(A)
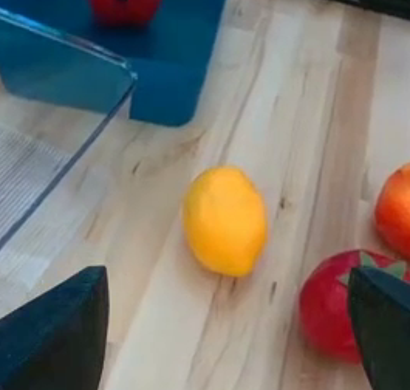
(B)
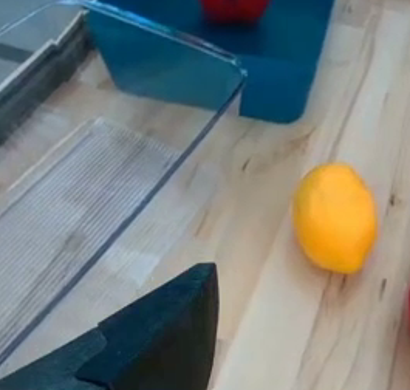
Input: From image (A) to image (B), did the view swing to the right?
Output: no
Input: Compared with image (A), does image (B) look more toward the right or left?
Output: left
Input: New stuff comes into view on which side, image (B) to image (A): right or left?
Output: right
